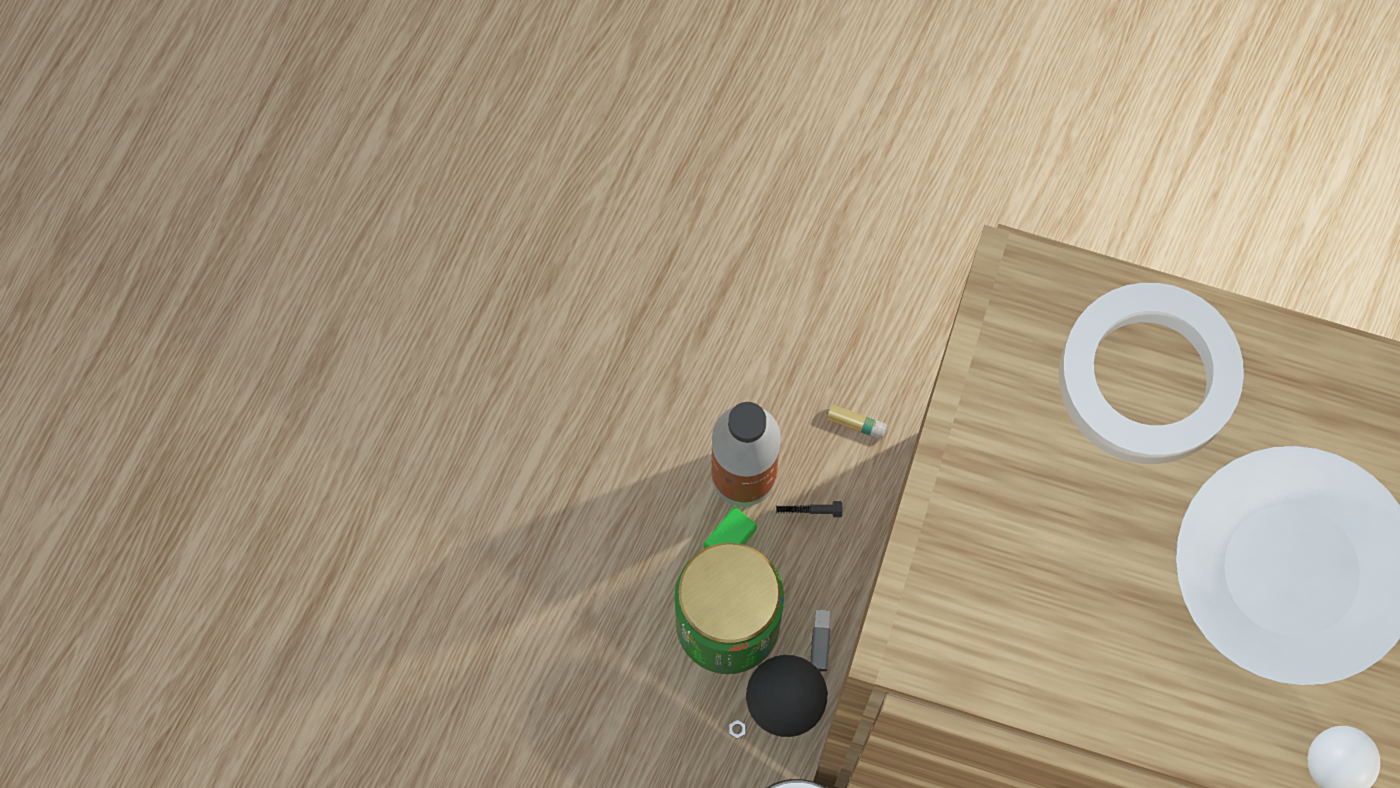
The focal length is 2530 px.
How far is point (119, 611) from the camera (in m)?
2.112
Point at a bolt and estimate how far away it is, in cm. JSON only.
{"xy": [813, 509], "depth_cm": 212.6}
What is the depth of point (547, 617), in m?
2.111
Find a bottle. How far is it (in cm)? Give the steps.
Position in the image: (745, 454)
Edges: (712, 453), (778, 455)
Apparent size = √((778 - 712)² + (455 - 453)²) = 66 px
True size ≈ 5.3 cm
Depth = focal length · true size / apparent size = 2530 · 5.3 / 66 = 203.2 cm
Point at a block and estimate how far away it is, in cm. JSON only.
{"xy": [732, 529], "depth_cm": 210.6}
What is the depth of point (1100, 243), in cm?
220.1
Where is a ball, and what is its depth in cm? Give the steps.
Position in the image: (786, 695)
Edges: (787, 655), (787, 736)
Apparent size = 736 - 655 = 81 px
True size ≈ 6.5 cm
Depth = focal length · true size / apparent size = 2530 · 6.5 / 81 = 203.0 cm
